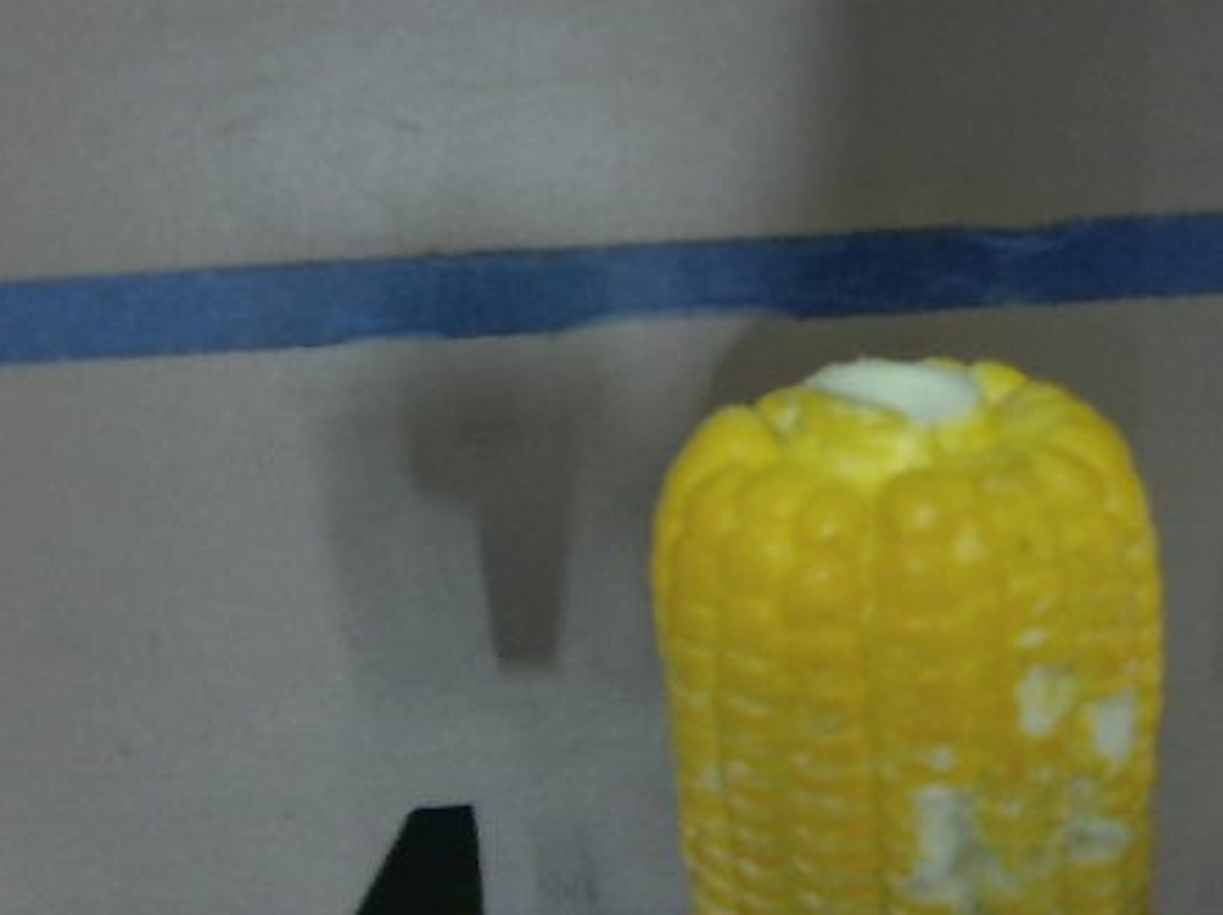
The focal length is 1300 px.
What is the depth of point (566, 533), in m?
0.157
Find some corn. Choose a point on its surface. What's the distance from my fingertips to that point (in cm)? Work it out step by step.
Where the fingertips would meet: at (852, 837), depth: about 16.0 cm
Corn: at (902, 563), depth: about 11.3 cm
Ahead = object depth - fingertip depth = 11.3 - 16.0 = -4.7 cm
Right of the fingertips: about 0.1 cm
Down from the fingertips: about -4.1 cm
Total distance = sqrt(ahead^2 + right^2 + down^2) = sqrt((-4.7)^2 + 0.1^2 + (-4.1)^2) = 6.2 cm
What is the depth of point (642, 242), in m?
0.146
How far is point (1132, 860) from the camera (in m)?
0.126
